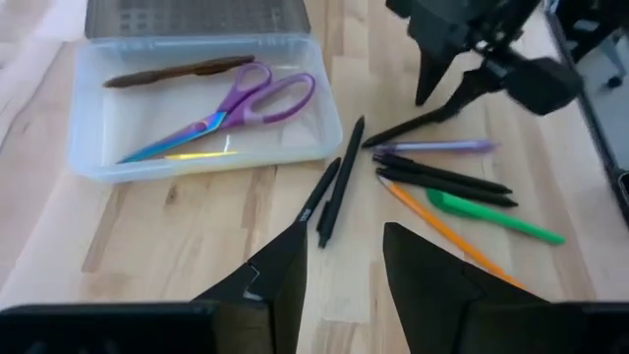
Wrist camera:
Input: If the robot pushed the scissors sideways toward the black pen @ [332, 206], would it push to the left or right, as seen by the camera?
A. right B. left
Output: A.
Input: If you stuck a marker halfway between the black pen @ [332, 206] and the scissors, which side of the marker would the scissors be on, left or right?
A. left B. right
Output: A.
